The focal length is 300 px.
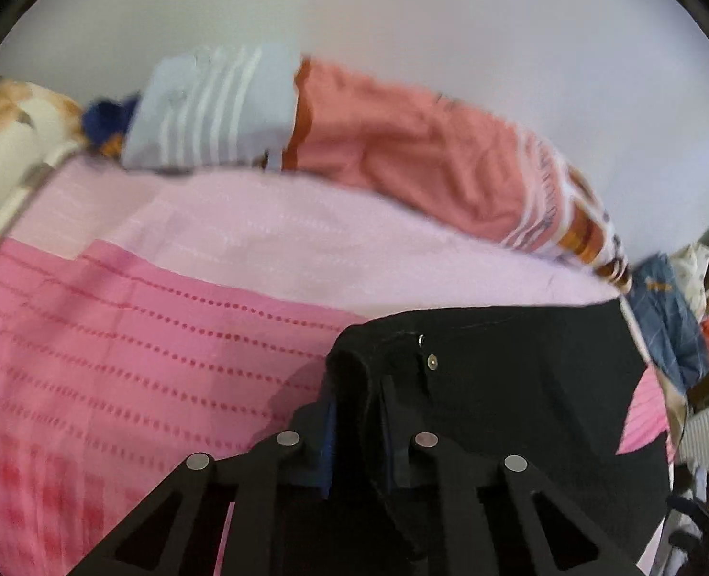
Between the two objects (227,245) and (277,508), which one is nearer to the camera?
(277,508)

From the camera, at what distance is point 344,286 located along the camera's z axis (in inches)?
8.24

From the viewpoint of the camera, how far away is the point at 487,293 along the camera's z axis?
27.2cm

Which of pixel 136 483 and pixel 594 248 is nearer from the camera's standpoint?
pixel 136 483

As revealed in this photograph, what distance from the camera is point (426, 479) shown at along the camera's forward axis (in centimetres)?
6.3

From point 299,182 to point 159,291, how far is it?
0.15m

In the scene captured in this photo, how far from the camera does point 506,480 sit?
55 mm

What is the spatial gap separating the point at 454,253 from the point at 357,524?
255mm

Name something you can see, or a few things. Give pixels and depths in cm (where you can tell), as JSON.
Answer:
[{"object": "snap", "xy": [432, 361]}, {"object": "bedding", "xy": [402, 140], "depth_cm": 26.5}]

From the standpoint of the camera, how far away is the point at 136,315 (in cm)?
13.5

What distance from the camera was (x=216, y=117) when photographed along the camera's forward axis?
19.8cm

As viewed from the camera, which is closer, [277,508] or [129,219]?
[277,508]

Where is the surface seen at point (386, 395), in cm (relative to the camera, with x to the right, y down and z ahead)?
(1.1, 3.7, 9.7)

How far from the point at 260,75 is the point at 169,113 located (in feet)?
0.30

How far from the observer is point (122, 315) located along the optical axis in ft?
0.43

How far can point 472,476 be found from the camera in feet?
0.20

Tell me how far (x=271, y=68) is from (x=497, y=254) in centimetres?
32.9

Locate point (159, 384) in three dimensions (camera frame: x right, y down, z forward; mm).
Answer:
(-101, 48, 122)
